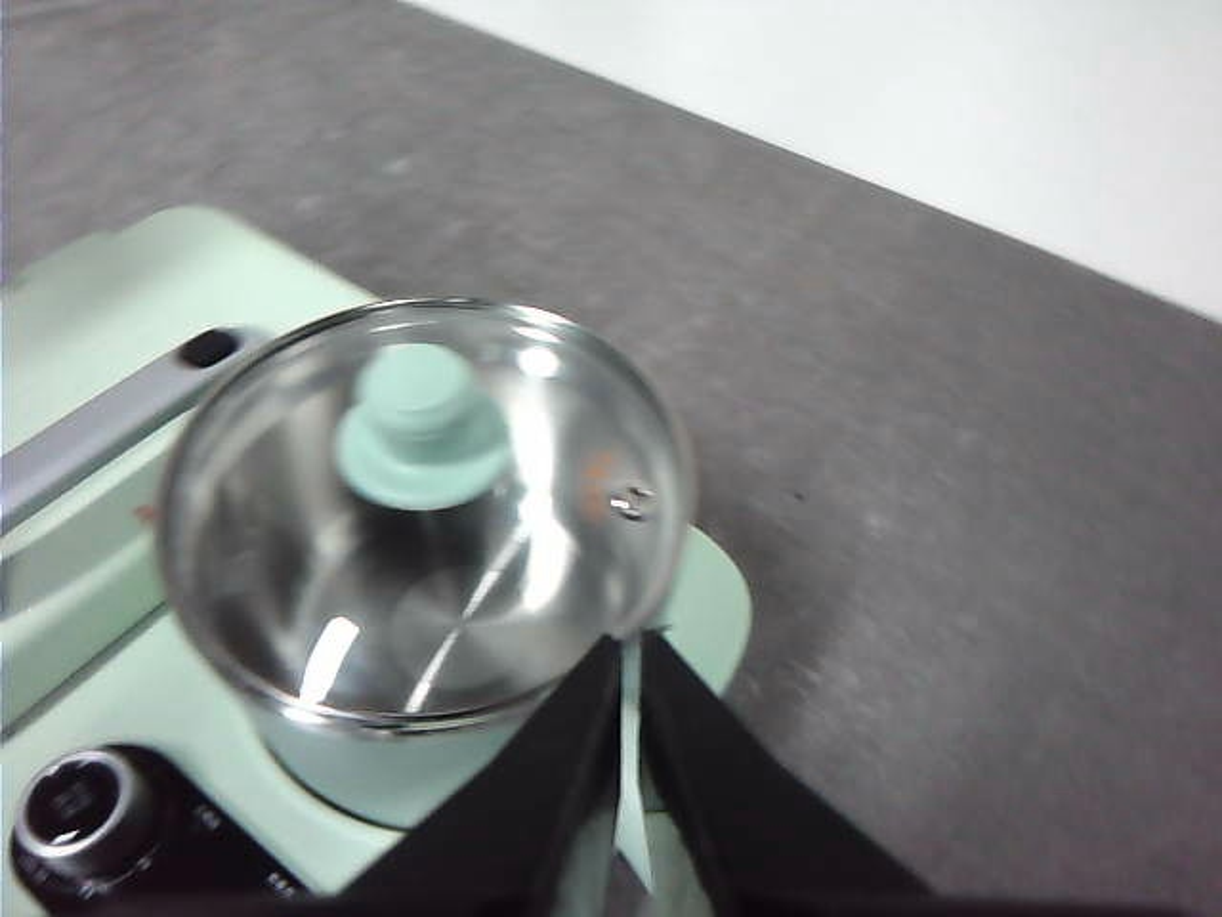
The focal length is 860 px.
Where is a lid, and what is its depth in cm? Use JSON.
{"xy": [434, 495], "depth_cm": 23.6}
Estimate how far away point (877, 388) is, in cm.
50.6
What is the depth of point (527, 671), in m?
0.319
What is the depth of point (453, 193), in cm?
60.4
